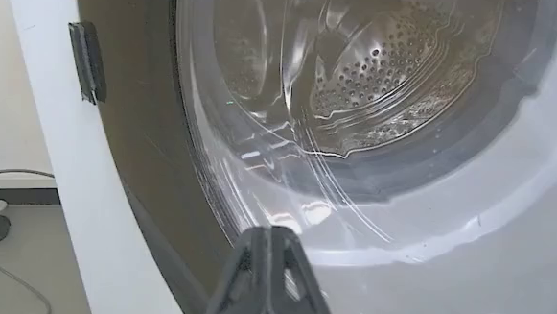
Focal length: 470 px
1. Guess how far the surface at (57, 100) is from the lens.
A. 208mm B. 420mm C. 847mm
B
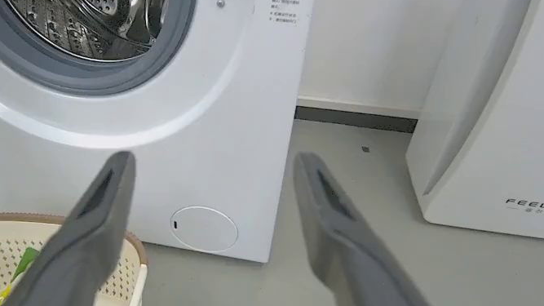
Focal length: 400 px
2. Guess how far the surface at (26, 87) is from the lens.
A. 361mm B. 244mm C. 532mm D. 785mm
C
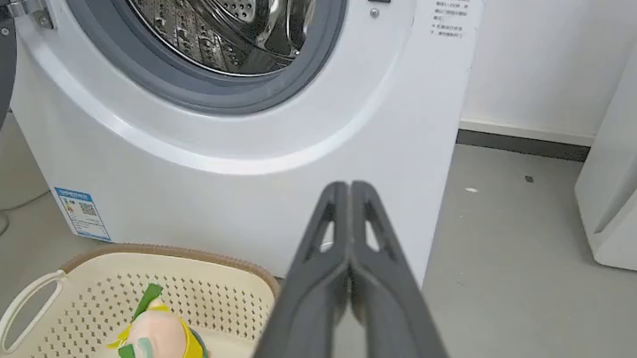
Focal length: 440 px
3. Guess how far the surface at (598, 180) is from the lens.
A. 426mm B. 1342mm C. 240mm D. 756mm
D
